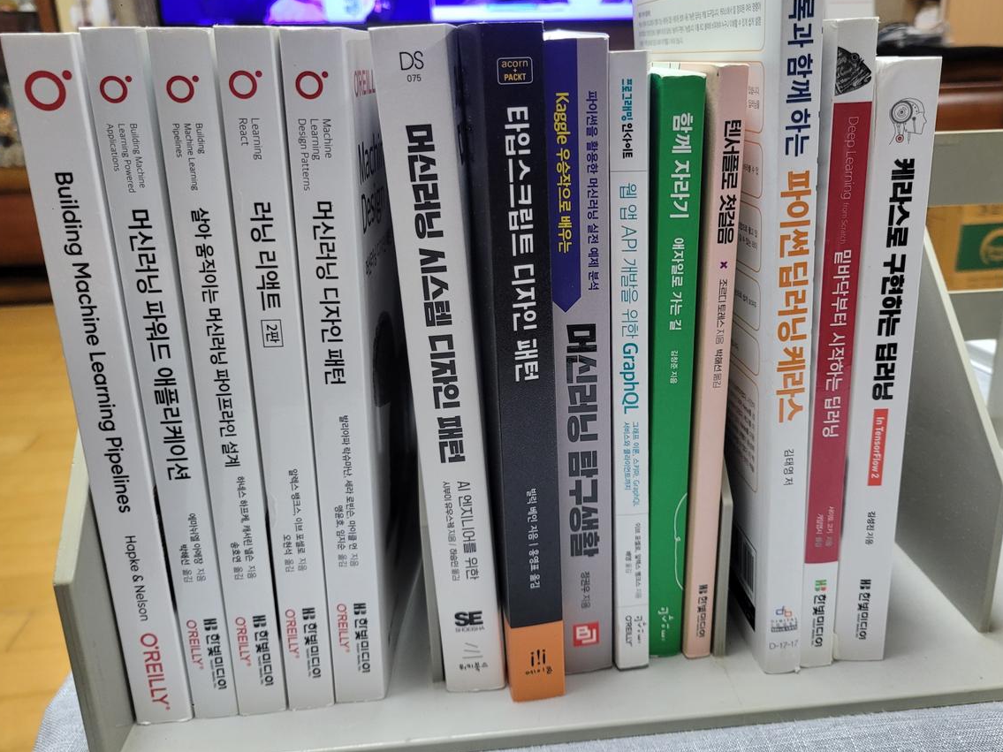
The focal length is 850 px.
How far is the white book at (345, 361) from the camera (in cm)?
36.4
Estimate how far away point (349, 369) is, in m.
0.355
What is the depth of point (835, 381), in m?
0.368
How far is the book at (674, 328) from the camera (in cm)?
37.0
